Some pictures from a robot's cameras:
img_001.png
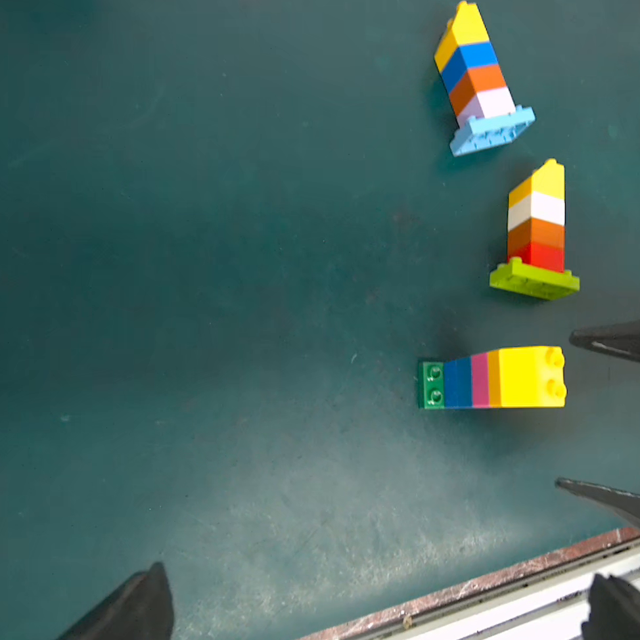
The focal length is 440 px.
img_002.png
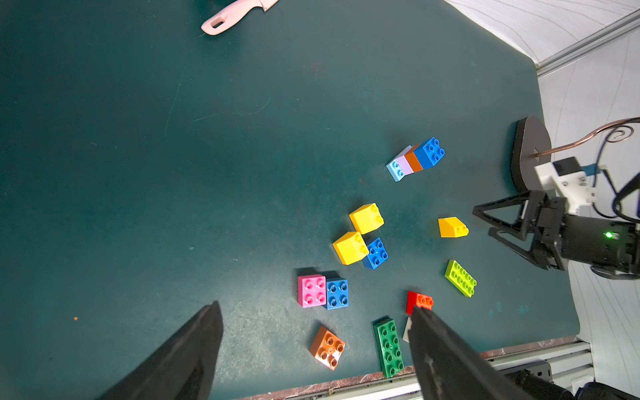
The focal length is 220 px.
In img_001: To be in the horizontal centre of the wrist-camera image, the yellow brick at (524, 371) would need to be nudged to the left.
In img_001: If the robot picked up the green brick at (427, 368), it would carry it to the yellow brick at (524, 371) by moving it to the right in the frame.
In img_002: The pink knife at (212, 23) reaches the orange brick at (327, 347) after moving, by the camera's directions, 5.7 in to the right, 14.9 in down and 0.3 in back.
